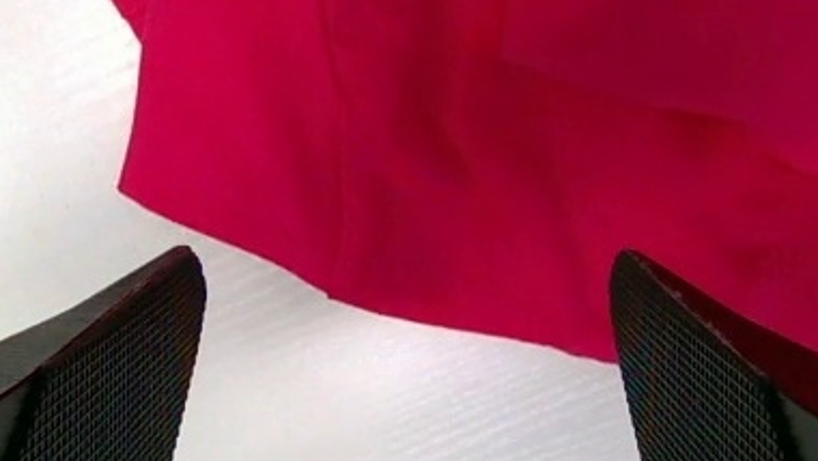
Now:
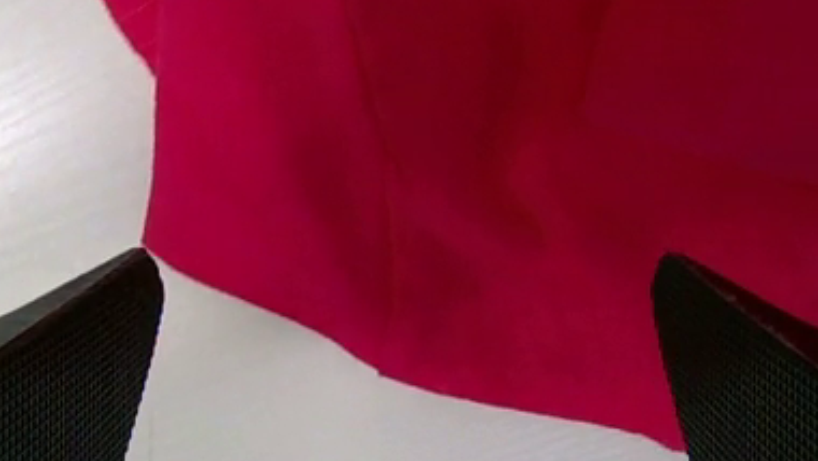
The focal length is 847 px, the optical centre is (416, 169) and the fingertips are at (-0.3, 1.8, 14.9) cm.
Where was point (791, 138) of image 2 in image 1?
[660, 80]
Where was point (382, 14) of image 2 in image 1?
out of view
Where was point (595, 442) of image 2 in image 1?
[510, 357]
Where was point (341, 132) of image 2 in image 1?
[304, 86]
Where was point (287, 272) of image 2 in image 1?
[253, 209]
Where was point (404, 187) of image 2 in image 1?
[355, 131]
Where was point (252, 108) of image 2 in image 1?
[228, 65]
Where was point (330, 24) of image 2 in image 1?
out of view
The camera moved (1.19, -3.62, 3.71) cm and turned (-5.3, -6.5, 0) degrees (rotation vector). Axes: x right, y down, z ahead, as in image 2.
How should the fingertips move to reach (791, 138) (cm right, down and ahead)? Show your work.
In image 1: (660, 80)
Lens distortion: small
Without the rotation = (660, 80) rotated by (5.3, 6.5, 0) degrees = (773, -6)
Shift in y = -6 - 138 = -144 px
Pixels from centre = -6 - 169 = -175 px
Depth = (focal length × move down - pixels from centre × move ahead) / shift = (847 × (-3.62) - (-175) × 3.71) / (-144) = (-3066.14 - (-649.25)) / (-144) = -2416.89 / (-144) = 16.8 cm
Right of the camera = (x - centre x) × depth / focal length = (791 - 416) × 16.8 / 847 = 7.4 cm
Down from the camera = (y - centre y) × depth / focal length = (138 - 169) × 16.8 / 847 = -0.6 cm
Offset = (right, down, depth) - fingertips = (7.4, -0.6, 16.8) - (-0.3, 1.8, 14.9) = (7.7, -2.4, 1.9) cm
Between the fingers? no
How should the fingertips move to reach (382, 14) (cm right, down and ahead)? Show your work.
In image 1: out of view, so can't triangulate
Depth by eye ≈ 17.0 cm
Right of the camera = (x - centre x) × depth / focal length = (382 - 416) × 17.0 / 847 = -0.7 cm
Down from the camera = (y - centre y) × depth / focal length = (14 - 169) × 17.0 / 847 = -3.1 cm
Offset = (right, down, depth) - fingertips = (-0.7, -3.1, 17.0) - (-0.3, 1.8, 14.9) = (-0.4, -4.9, 2.1) cm
Between the fingers? no
